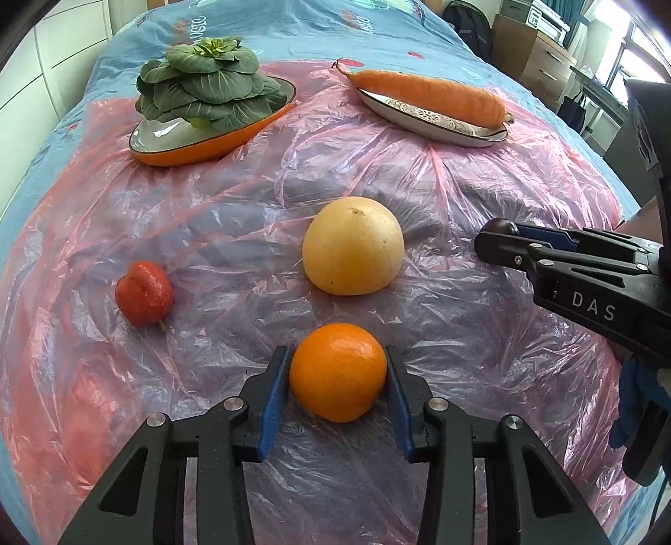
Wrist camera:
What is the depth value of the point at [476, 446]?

~5.9 cm

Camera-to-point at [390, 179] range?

~16.9 cm

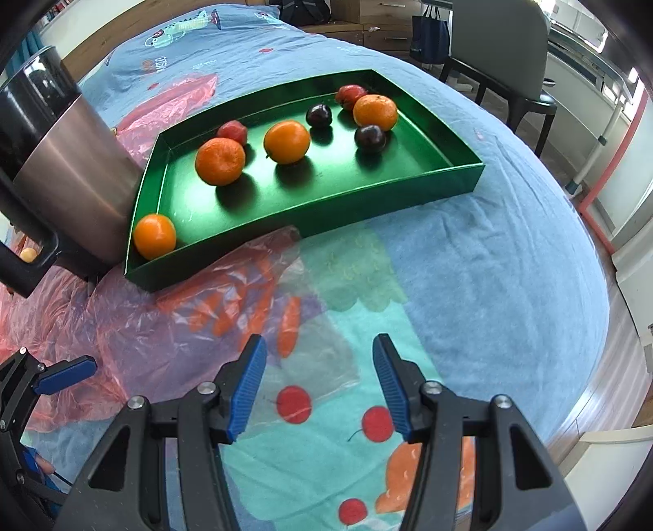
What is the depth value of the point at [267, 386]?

~13.3 cm

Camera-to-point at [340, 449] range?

~11.9 cm

